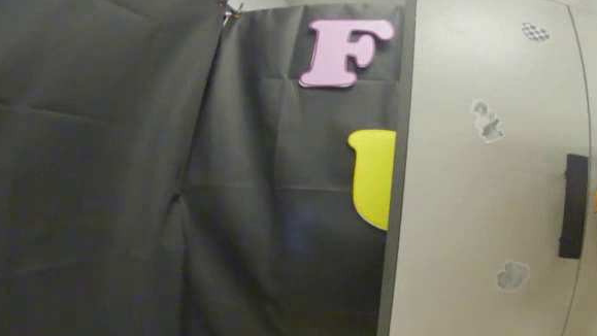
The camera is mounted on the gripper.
am i right that pixel (295, 71) is further from camera than pixel (164, 171)
Answer: yes
How much extra depth does pixel (352, 106) have over pixel (131, 156)? In centimetres, please. Roughly is fine.
Answer: 20cm
Please tell me the depth of pixel (135, 242) as seen from the camera. In centimetres, please. Roughly is fine.
Answer: 82cm
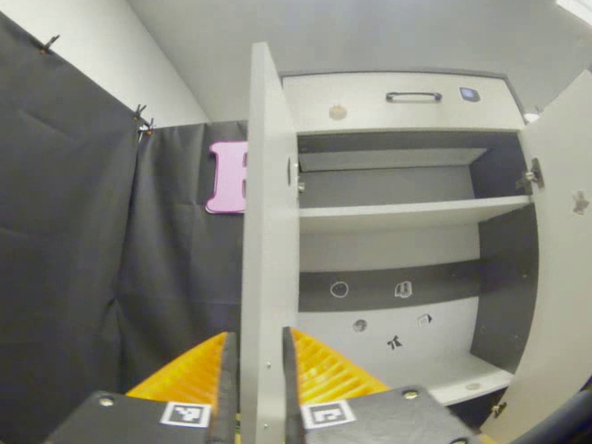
Please tell me the depth of pixel (41, 257) as seen from the camera. In centimetres, please. Roughly is fine.
Answer: 72cm
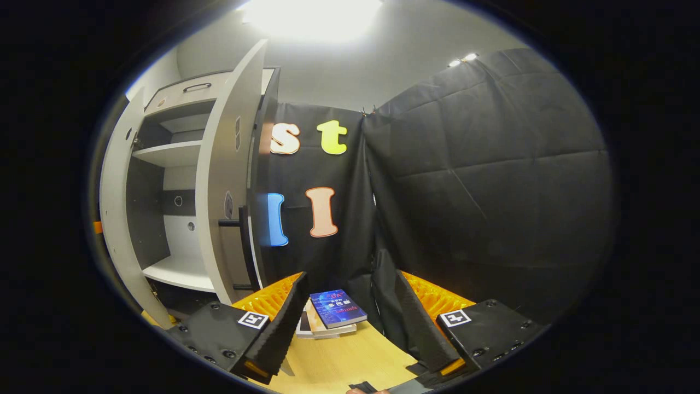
Please tell me the depth of pixel (274, 92) as seen from the camera. In centimetres, please. Roughly is fine.
Answer: 40cm
